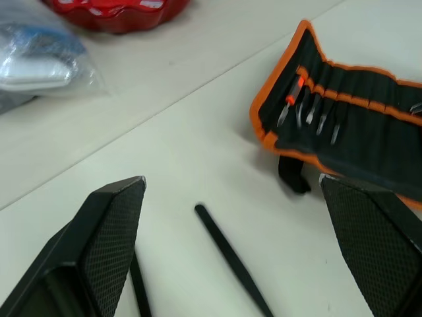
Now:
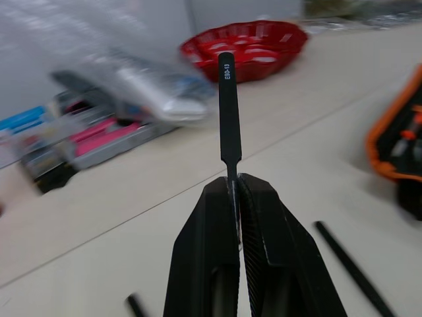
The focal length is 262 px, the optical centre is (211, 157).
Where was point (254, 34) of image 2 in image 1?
out of view
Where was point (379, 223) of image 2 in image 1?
[261, 201]
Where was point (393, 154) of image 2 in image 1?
[278, 122]
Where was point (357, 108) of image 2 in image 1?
[249, 67]
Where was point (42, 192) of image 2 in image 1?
out of view
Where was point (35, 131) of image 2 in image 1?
out of view
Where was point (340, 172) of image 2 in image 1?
[227, 144]
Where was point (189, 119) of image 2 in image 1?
[46, 85]
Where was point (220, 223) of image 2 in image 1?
on the gripper
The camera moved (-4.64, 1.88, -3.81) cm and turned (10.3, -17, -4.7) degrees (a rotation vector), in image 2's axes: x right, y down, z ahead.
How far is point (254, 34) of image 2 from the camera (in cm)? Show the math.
Match in image 1: out of view, so can't triangulate
Estimated depth ≈ 54.9 cm
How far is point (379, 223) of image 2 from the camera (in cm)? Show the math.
Match in image 1: (261, 201)
Lens distortion: small
With the camera's turn undone = (261, 201) rotated by (-10.3, 17, 4.7) degrees = (348, 268)
Shift in y = 268 - 223 = 45 px
Pixels from centre = 268 - 157 = 111 px
Depth = (focal length * move down - pixels from centre * move ahead) / shift = (262 * 1.88 - 111 * (-3.81)) / 45 = (492.56 - (-422.91)) / 45 = 915.47 / 45 = 20.3 cm
